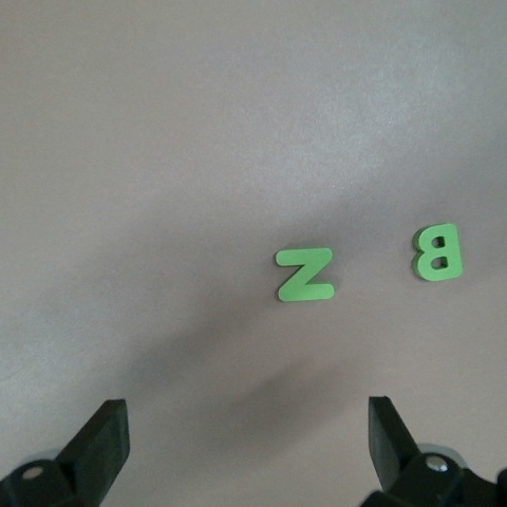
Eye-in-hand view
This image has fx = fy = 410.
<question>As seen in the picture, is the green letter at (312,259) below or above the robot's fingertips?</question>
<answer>above</answer>
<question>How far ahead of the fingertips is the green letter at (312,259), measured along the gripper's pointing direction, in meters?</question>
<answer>0.072 m</answer>
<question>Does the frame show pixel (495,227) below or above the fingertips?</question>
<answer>above</answer>
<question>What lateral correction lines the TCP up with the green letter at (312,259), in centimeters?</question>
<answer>right 3.2 cm</answer>
